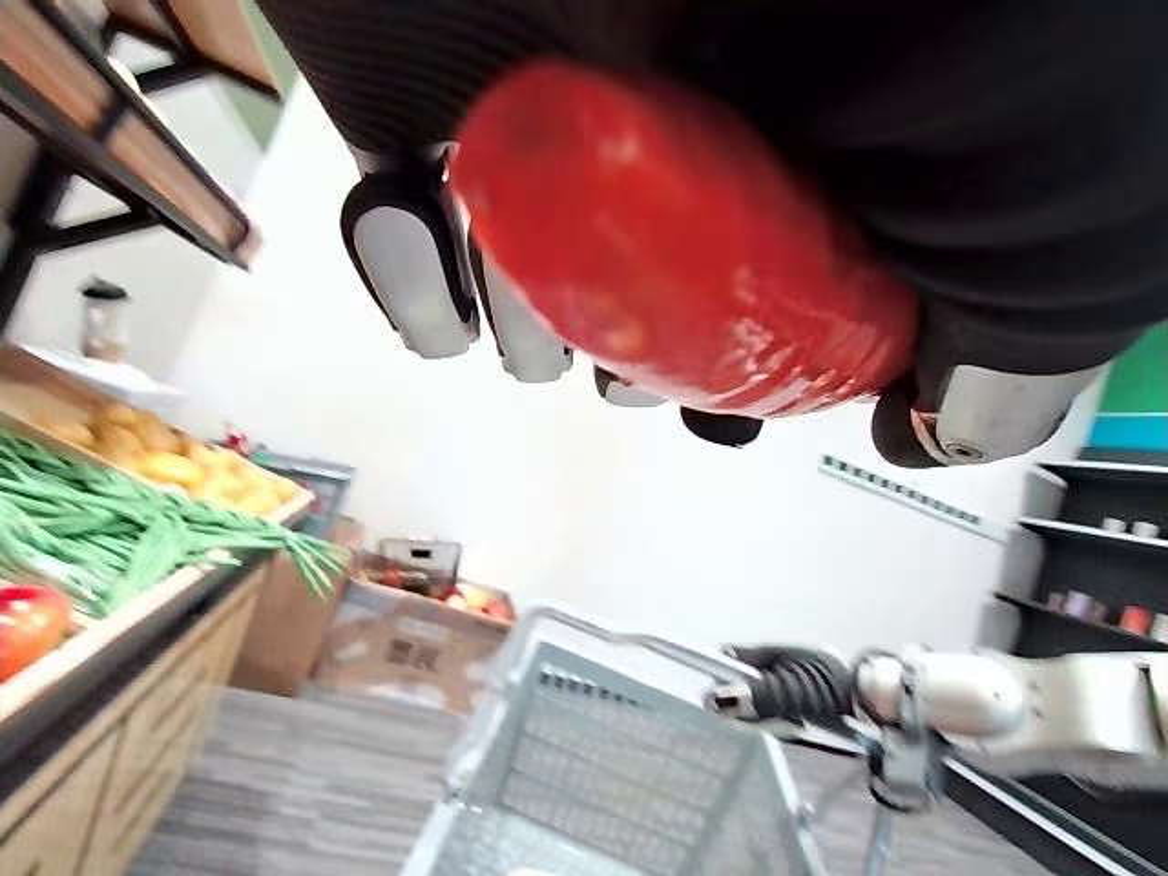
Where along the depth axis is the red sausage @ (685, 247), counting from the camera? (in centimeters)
5.5 cm
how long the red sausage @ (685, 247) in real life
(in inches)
2.3 in
